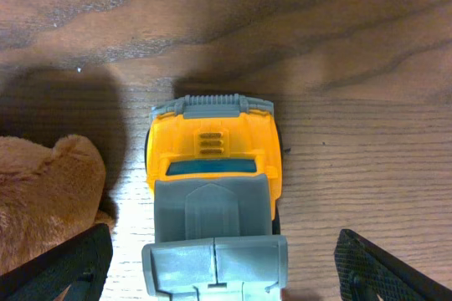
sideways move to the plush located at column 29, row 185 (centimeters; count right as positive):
-7
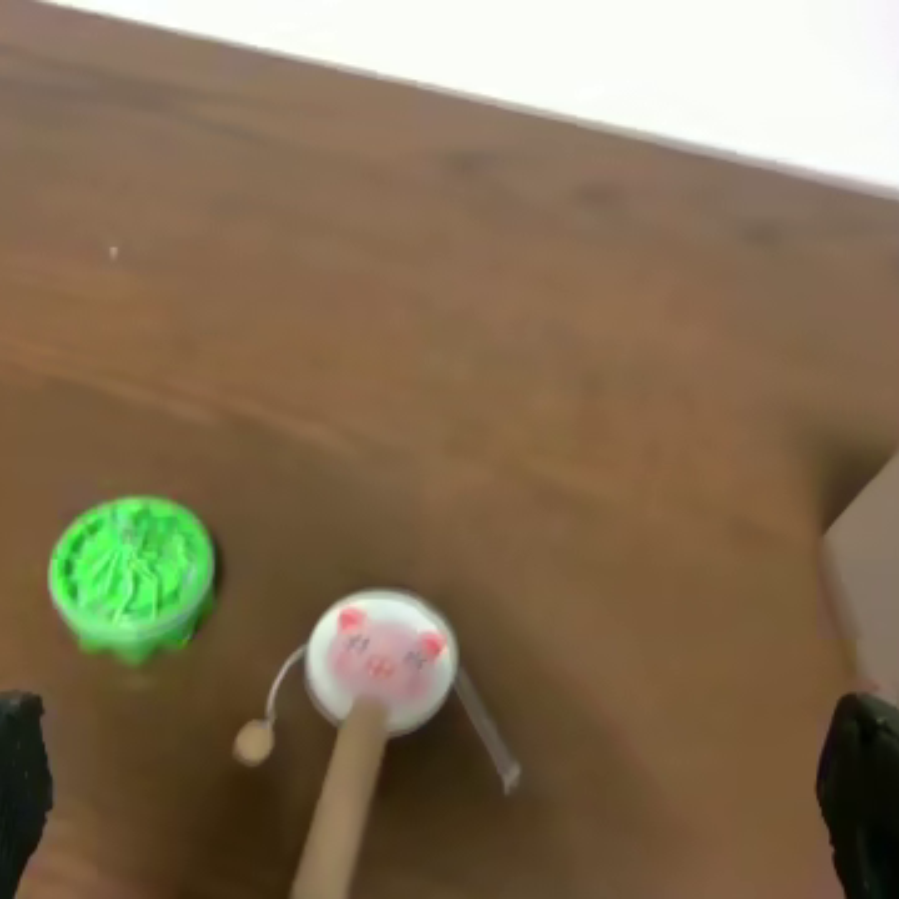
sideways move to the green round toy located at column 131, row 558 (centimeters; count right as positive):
-9
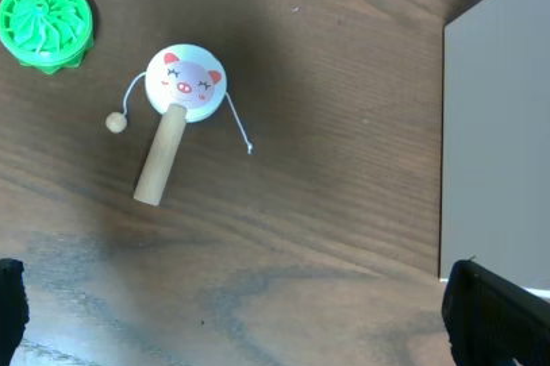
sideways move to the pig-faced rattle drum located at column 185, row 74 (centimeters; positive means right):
-3
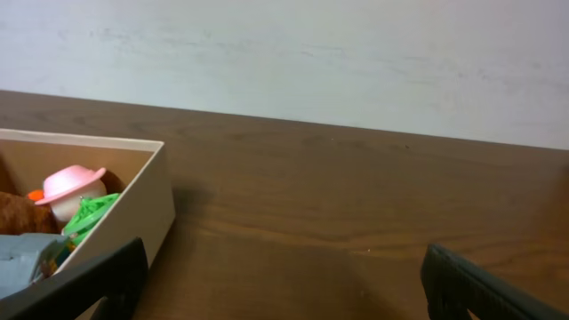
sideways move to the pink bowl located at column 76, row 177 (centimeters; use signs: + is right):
-20
